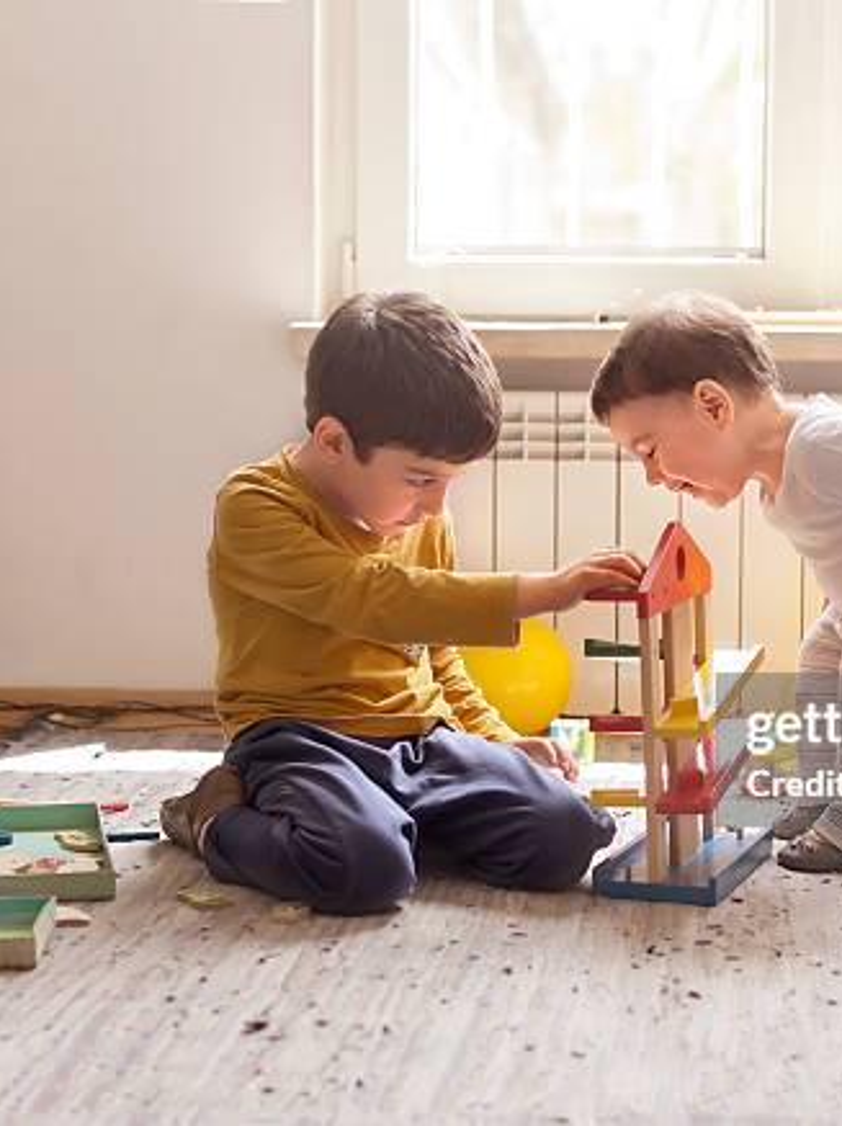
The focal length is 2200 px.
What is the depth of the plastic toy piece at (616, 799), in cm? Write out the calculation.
Edge pixels: (589, 798), (644, 799)
True size ≈ 5.3 cm
Size in the image = √((644 - 589)² + (799 - 798)²) = 55 px
Distance from the camera = focal length · true size / size in the image = 2200 · 5.3 / 55 = 212.0 cm
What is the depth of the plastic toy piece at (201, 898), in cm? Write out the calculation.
Edge pixels: (176, 895), (234, 899)
True size ≈ 5.2 cm
Size in the image = √((234 - 176)² + (899 - 895)²) = 58 px
Distance from the camera = focal length · true size / size in the image = 2200 · 5.2 / 58 = 197.2 cm
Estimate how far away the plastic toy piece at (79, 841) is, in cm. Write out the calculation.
Edge pixels: (55, 841), (104, 841)
True size ≈ 4.7 cm
Size in the image = 104 - 55 = 49 px
Distance from the camera = focal length · true size / size in the image = 2200 · 4.7 / 49 = 211.0 cm
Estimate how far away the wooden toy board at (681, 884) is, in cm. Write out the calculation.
Edge pixels: (590, 874), (769, 859)
True size ≈ 16.5 cm
Size in the image = √((769 - 590)² + (874 - 859)²) = 180 px
Distance from the camera = focal length · true size / size in the image = 2200 · 16.5 / 180 = 201.7 cm
